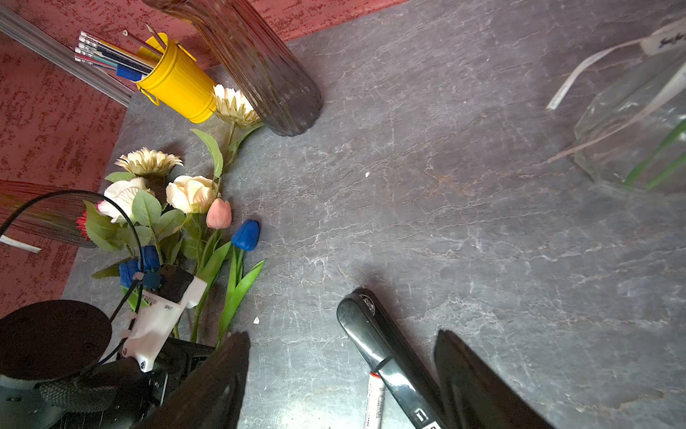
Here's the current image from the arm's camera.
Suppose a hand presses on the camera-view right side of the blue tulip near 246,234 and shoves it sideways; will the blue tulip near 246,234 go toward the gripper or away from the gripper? away from the gripper
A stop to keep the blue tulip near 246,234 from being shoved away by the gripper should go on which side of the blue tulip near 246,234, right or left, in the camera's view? left
